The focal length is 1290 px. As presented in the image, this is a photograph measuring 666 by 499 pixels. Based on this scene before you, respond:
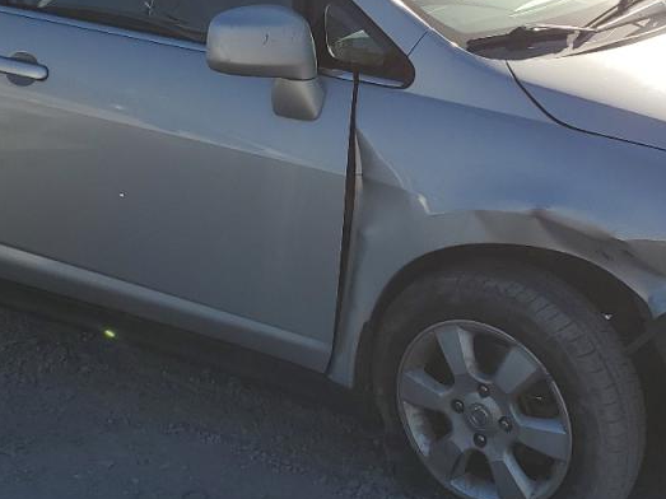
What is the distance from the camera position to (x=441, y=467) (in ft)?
11.0

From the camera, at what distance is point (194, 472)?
12.0 ft

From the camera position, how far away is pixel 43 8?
3771 millimetres

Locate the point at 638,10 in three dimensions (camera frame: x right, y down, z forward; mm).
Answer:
(904, -707, 3780)

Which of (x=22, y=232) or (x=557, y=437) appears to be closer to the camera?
(x=557, y=437)

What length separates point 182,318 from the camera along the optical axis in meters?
3.65

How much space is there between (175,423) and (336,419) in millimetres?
489

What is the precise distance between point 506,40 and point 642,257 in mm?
712

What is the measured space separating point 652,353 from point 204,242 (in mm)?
1212

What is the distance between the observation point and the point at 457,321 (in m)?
3.18

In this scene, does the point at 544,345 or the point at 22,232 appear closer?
the point at 544,345

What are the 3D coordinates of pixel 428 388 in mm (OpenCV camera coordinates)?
(241, 349, 3299)

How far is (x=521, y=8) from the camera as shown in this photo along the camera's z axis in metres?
3.59

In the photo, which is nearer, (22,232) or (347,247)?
(347,247)

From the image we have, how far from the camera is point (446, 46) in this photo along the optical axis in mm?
3203

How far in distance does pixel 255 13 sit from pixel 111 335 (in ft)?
3.82

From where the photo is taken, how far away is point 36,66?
3.70 metres

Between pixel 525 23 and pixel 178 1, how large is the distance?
0.96 metres

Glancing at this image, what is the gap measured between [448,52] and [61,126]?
3.86 ft

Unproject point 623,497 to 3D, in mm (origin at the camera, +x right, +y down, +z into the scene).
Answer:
(696, 590, 3154)

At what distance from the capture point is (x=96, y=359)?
172 inches
